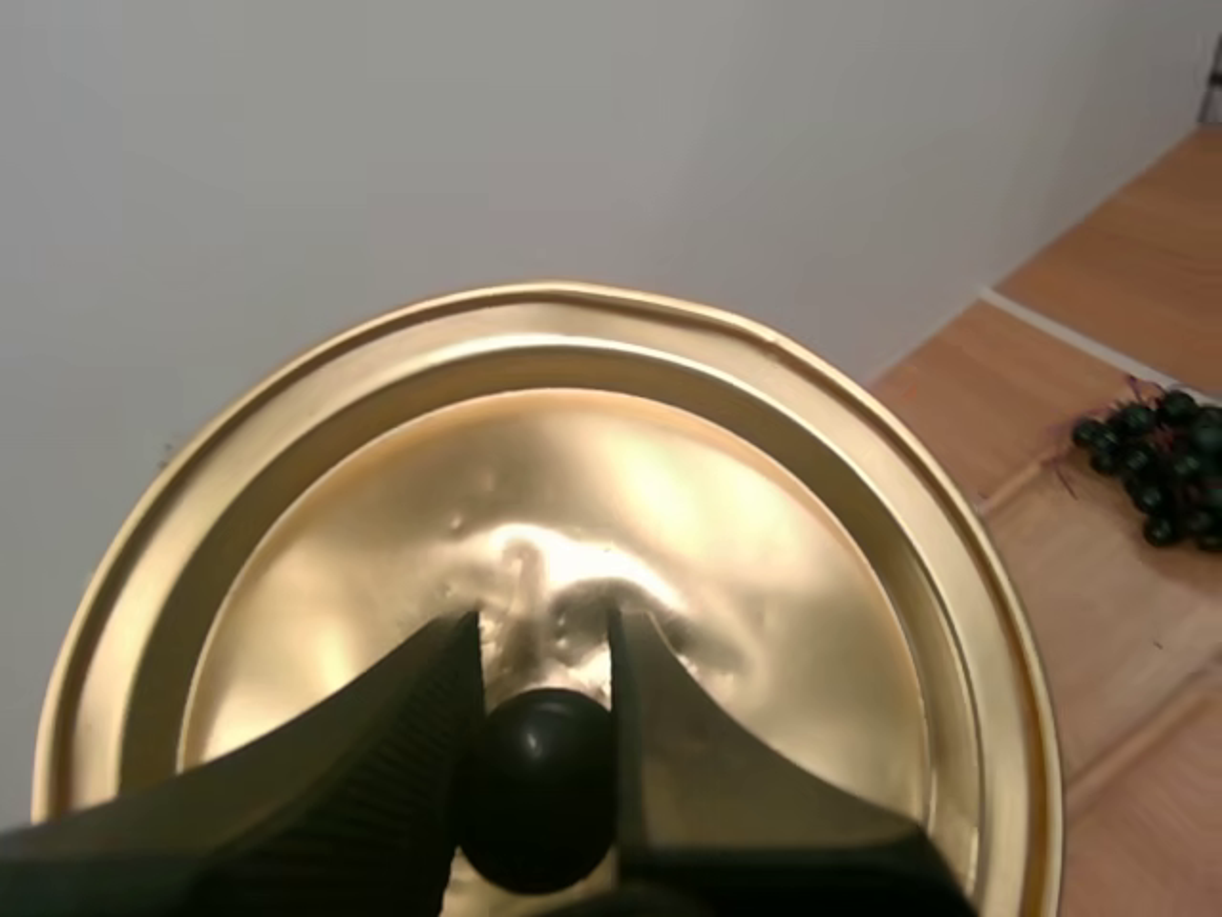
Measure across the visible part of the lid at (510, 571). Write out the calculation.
Actual span ≈ 15.9 cm
Edges: (121, 531), (1024, 624)
Span in the image = √((1024 - 121)² + (624 - 531)²) = 908 px
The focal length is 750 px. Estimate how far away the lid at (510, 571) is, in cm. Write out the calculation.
Distance = focal length · actual span / span in the image = 750 · 15.9 / 908 = 13.1 cm
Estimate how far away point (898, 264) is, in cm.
55.1
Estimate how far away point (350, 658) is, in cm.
13.8
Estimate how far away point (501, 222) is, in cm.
36.4
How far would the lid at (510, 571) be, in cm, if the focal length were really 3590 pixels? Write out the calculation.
Distance = focal length · actual span / span in the image = 3590 · 15.9 / 908 = 62.9 cm
